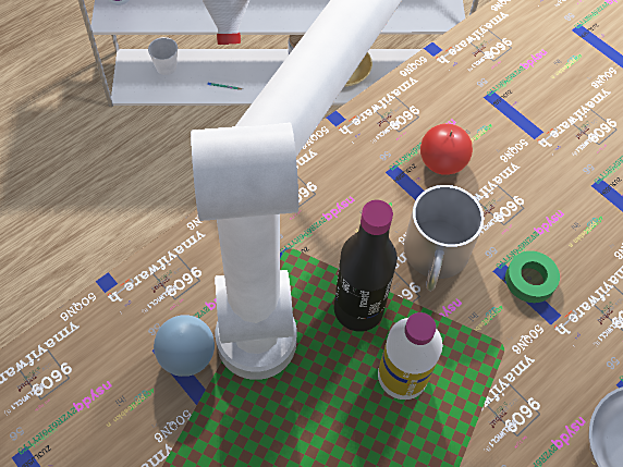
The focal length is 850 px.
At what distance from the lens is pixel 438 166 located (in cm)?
108.4

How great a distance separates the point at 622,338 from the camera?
1020mm

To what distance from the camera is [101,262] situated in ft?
6.623

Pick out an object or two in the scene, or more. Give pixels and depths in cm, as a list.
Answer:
- bottle (366,270): 88.1 cm

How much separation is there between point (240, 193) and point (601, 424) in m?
0.550

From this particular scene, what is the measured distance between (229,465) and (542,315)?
16.11 inches

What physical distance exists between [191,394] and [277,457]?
0.397 ft

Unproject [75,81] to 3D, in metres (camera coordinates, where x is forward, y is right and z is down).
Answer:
(2.273, -0.640, -0.414)

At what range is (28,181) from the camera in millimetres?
2119

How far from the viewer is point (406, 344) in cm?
87.3

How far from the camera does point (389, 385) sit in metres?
0.957

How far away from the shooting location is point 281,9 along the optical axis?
203.4 centimetres

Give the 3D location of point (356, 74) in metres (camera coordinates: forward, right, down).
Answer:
(2.293, 0.122, -0.431)

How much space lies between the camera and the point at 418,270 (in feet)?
3.441
